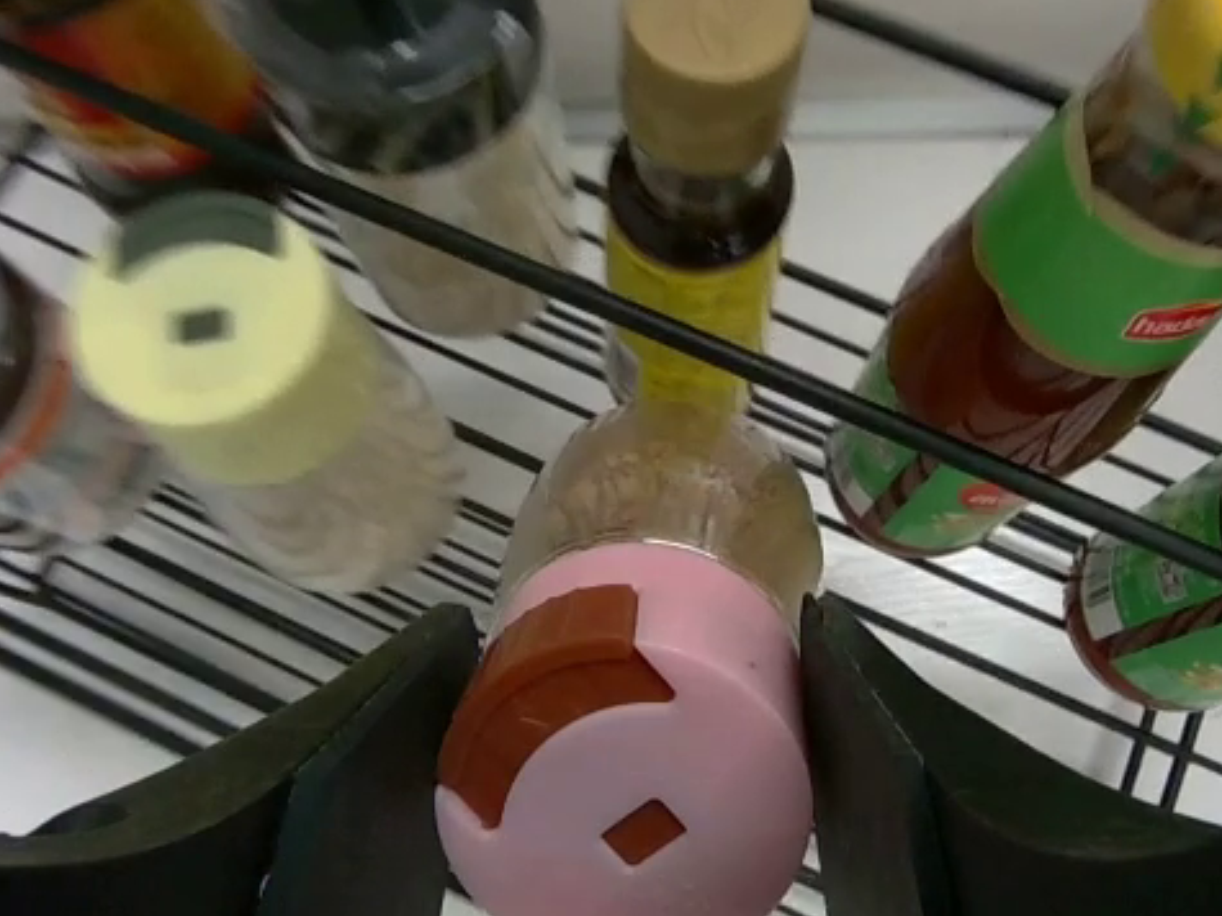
<question>Would you mind estimating how wide the jar at (219, 335) is? Round it.</question>
<answer>4 centimetres</answer>
<question>Which lies at the greater depth: the rack or the jar at (219, 335)?</question>
<answer>the rack</answer>
